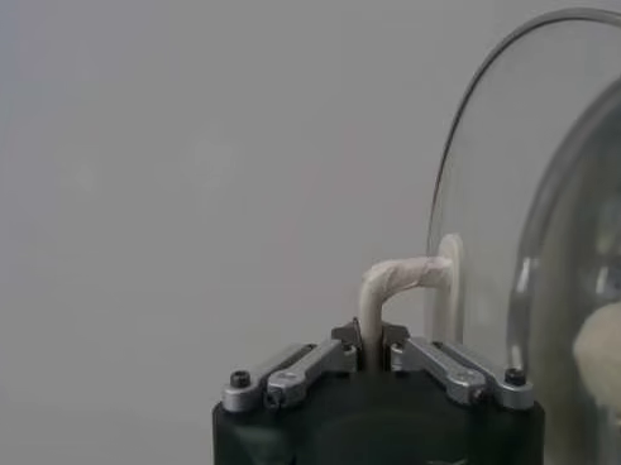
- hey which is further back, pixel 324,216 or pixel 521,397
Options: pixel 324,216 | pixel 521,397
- pixel 324,216
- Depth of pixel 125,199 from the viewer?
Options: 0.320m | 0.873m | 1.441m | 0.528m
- 0.528m
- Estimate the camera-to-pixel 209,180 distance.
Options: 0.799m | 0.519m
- 0.519m
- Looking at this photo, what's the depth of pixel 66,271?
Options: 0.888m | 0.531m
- 0.531m
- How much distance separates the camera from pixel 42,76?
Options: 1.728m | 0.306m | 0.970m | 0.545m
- 0.545m
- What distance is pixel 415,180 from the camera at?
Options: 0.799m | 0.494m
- 0.494m
